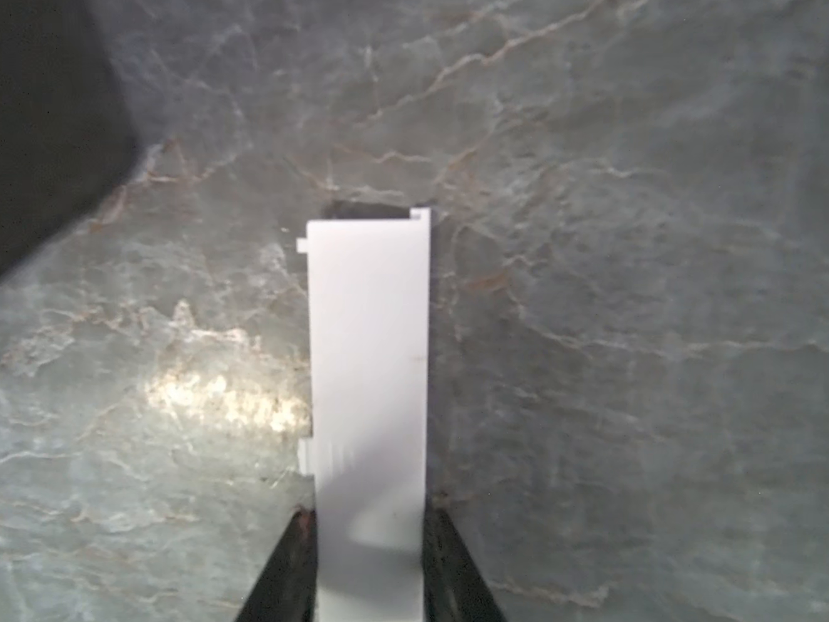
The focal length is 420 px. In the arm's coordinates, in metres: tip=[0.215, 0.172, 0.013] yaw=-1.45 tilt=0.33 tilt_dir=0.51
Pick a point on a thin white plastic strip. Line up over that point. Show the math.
Thin white plastic strip: pixel (360, 602)
Spot straight below the gripper: (368, 534)
Gap right in the picture ≈ -0.002 m
Gap up in the picture ≈ -0.015 m
Picture right, in the arm's axes = (cos(yaw), sin(yaw)) = (cos(-1.45), sin(-1.45)) = (0.121, -0.993)
Picture up, in the arm's axes = (-sin(yaw), cos(yaw)) = (0.993, 0.121)
Move = gap right · picture right + gap up · picture up = -0.002 · (0.121, -0.993) + (-0.015) · (0.993, 0.121) = (-0.015, 0.000) m
New position = tip + move = (0.215, 0.172) + (-0.015, 0.000) = (0.200, 0.172) m
Distance to move = √((-0.015)² + 0.000²) = 0.015 m
Lined up already (within 0.02 m)? 0.015 < 0.02, so yes
